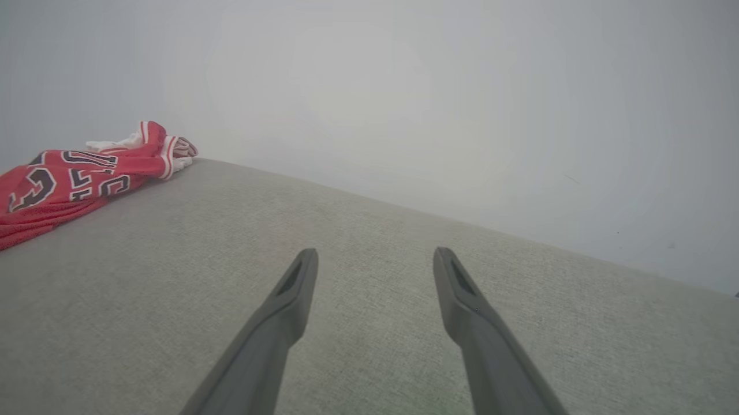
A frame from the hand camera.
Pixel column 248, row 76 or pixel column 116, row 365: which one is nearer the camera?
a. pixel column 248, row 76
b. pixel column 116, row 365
b.
